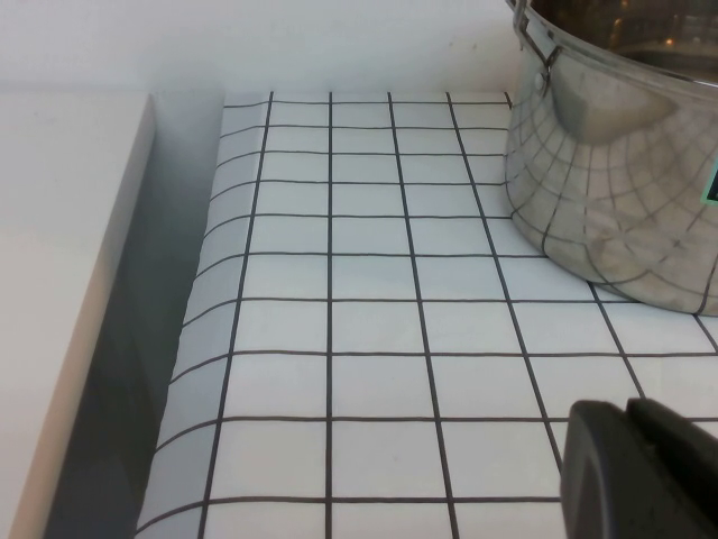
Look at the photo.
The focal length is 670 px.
Is point (293,467) in excess of 20 cm from the lens? True or false?
True
What is the Euclidean distance between the pale ledge at (68,280) and point (557,48) (cm)? Tell me briefly.
My estimate is 28.6 cm.
Depth check: which is nearer the camera, the pale ledge at (68,280) or point (546,386)? Tell me briefly.
Pretty sure it's point (546,386).
distance from point (701,160) to point (594,396) (cm)? Tell me briefly.
My estimate is 11.7 cm.
Tell me the distance between point (546,386) and point (293,467). Give it in cm. Tell me briefly.
I'd say 12.5 cm.
Along the viewing direction, how far away is point (594,396) (cm)? Tell me briefly.
I'd estimate 31.6 cm.
Say the depth of point (1,361). Give it in cm. Tell me briefly.
The depth is 33.2 cm.
